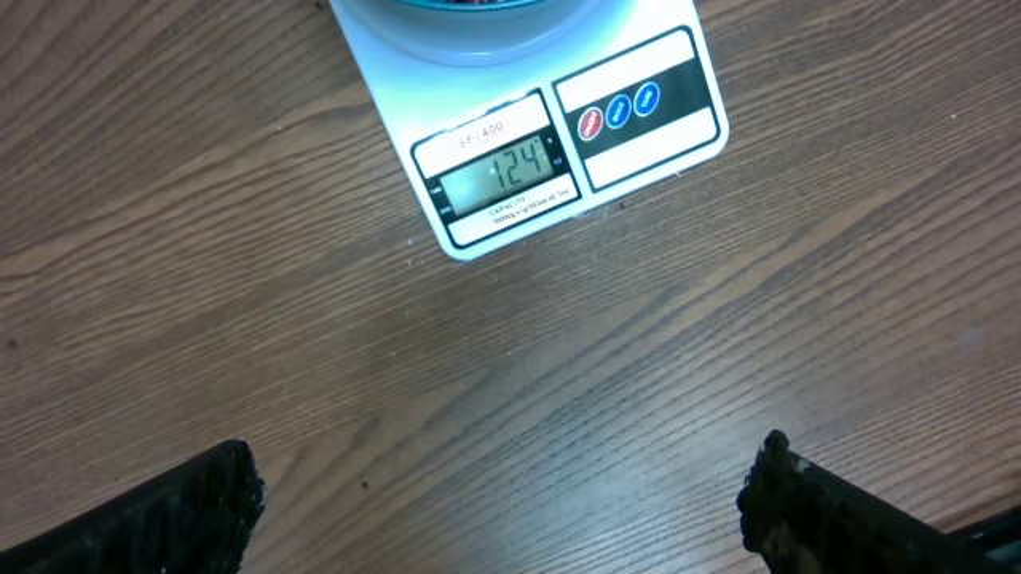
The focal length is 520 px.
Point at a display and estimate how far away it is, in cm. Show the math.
Pixel: (516, 166)
Edges: (449, 197), (546, 152)
Apparent size = sqrt((546 - 449)^2 + (197 - 152)^2) = 107 px
Physical size: about 5.2 cm
Distance = focal length * physical size / apparent size = 520 * 5.2 / 107 = 25.3 cm
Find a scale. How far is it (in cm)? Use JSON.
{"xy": [547, 101], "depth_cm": 24.4}
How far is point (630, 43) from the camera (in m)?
0.239
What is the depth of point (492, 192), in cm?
25.5
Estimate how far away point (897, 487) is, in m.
0.301
